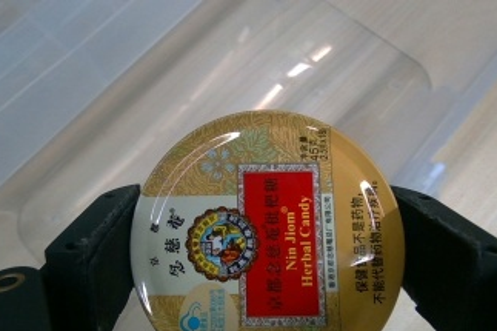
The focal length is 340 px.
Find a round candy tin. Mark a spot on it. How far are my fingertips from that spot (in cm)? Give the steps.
Where the fingertips would meet: pixel (260, 207), depth ≈ 11.4 cm
Round candy tin: pixel (266, 254), depth ≈ 7.9 cm
Ahead = object depth − fingertip depth = 7.9 − 11.4 = -3.5 cm
Right of the fingertips ≈ -0.1 cm
Down from the fingertips ≈ 0.9 cm
Distance = √(ahead² + right² + down²) = √((-3.5)² + (-0.1)² + 0.9²) = 3.6 cm
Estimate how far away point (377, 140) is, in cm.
25.0
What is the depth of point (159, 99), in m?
0.265
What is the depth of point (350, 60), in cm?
26.7
